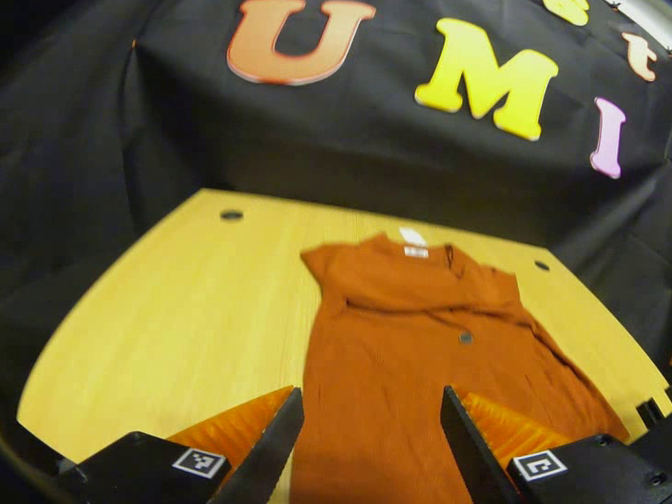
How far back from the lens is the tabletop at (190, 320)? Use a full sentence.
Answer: The camera sees the tabletop at (190, 320) at a depth of 33.4 centimetres.
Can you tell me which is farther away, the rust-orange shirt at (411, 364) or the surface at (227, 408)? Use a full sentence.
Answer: Of the rust-orange shirt at (411, 364) and the surface at (227, 408), the more remote from the camera is the rust-orange shirt at (411, 364).
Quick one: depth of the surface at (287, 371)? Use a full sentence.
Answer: In camera coordinates, the surface at (287, 371) has a depth of 29.5 centimetres.
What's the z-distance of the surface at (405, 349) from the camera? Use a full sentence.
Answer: The surface at (405, 349) lies at roughly 34.1 centimetres from the camera.
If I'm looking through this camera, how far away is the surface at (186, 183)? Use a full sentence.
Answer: Measured from the camera, the surface at (186, 183) is 72.3 centimetres away.
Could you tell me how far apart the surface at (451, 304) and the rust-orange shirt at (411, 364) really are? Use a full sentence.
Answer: The distance of the surface at (451, 304) from the rust-orange shirt at (411, 364) is about 14.7 centimetres.
